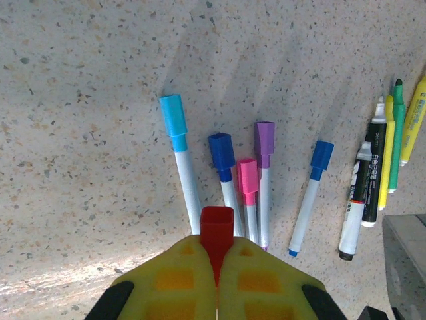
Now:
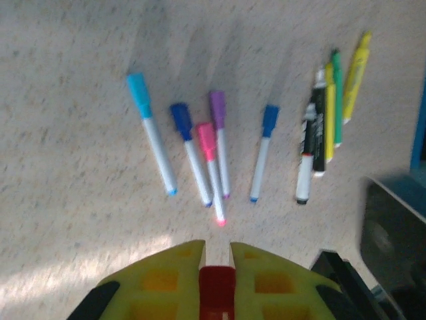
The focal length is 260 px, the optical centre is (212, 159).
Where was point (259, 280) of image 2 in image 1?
on the gripper
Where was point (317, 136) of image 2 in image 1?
[370, 180]
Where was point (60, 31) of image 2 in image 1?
[84, 37]
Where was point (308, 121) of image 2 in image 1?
[361, 161]
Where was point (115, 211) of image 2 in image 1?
[128, 264]
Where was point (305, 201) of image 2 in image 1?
[351, 256]
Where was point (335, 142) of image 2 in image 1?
[389, 187]
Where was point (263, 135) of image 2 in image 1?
[310, 176]
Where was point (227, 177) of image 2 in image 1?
[266, 227]
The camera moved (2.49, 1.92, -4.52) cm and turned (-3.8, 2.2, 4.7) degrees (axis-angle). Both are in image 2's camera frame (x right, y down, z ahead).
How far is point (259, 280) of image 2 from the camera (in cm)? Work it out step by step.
In image 1: it moves with the camera, so can't triangulate
Estimated depth ≈ 6.7 cm
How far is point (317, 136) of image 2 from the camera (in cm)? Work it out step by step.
In image 1: (370, 180)
Lens distortion: small
With the camera's turn undone = (370, 180) rotated by (3.8, -2.2, -4.7) degrees = (357, 150)
Parallax in x = 357 − 317 = 40 px
Pixels from centre = 357 − 212 = 145 px
Depth = (focal length × move right − pixels from centre × move ahead) / parallax = (260 × 2.49 − 145 × (-4.52)) / 40 = (647.4 − (-655.4)) / 40 = 1302.8 / 40 = 32.6 cm
